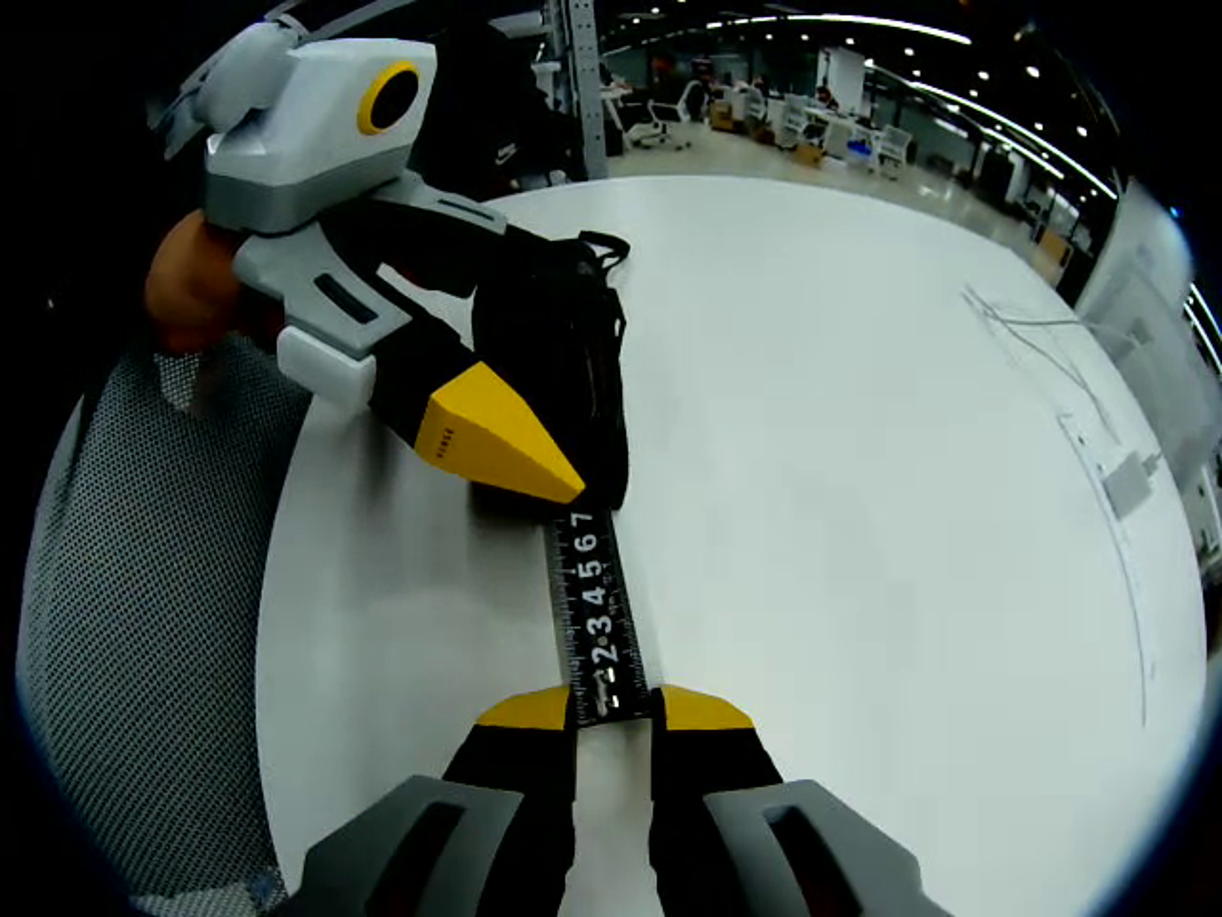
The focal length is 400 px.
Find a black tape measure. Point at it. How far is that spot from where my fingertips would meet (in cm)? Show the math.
Where the fingertips would meet: pixel (628, 669), depth ≈ 12.5 cm
Black tape measure: pixel (592, 606), depth ≈ 12.7 cm
Ahead = object depth − fingertip depth = 12.7 − 12.5 = 0.2 cm
Right of the fingertips ≈ -1.2 cm
Down from the fingertips ≈ -2.2 cm
Straight-line distance = √(ahead² + right² + down²) = √(0.2² + (-1.2)² + (-2.2)²) = 2.5 cm
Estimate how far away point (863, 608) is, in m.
0.130
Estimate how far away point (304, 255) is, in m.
0.087
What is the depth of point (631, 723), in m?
0.121
